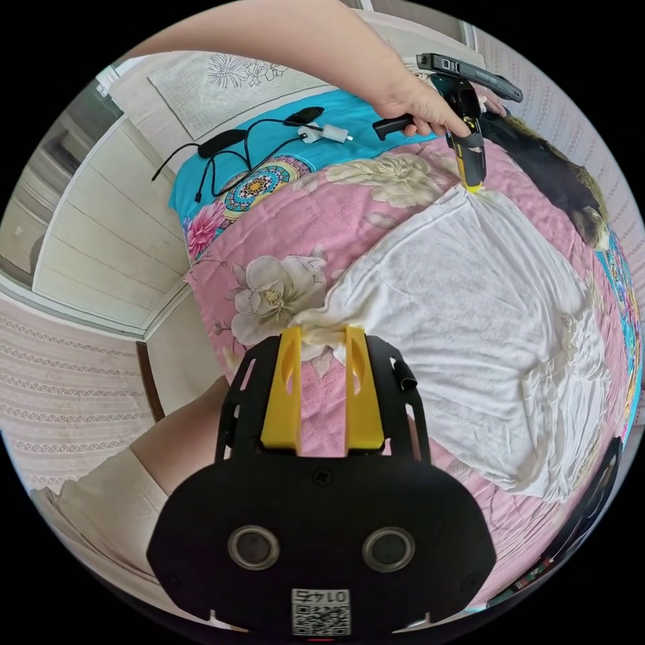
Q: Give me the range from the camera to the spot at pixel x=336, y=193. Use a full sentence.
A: Relative to the camera, the spot at pixel x=336, y=193 sits at a depth of 20.3 cm.
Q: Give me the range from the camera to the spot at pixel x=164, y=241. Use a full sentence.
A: Relative to the camera, the spot at pixel x=164, y=241 sits at a depth of 62.7 cm.
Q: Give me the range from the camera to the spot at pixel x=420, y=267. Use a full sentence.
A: Relative to the camera, the spot at pixel x=420, y=267 sits at a depth of 16.6 cm.
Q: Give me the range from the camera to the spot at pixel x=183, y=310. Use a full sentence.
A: Relative to the camera, the spot at pixel x=183, y=310 sits at a depth of 101.4 cm.
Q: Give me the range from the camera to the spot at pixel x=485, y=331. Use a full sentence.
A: Relative to the camera, the spot at pixel x=485, y=331 sits at a depth of 14.5 cm.
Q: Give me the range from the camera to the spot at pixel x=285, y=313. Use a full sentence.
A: Relative to the camera, the spot at pixel x=285, y=313 sits at a depth of 18.8 cm.
